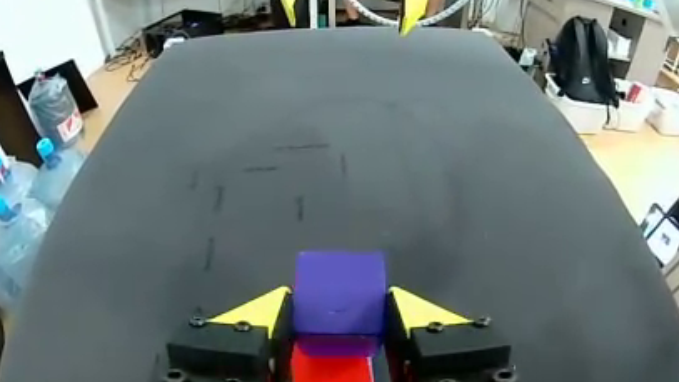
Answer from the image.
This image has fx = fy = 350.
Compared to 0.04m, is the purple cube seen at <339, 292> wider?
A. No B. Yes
A.
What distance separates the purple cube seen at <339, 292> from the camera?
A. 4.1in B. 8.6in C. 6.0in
A.
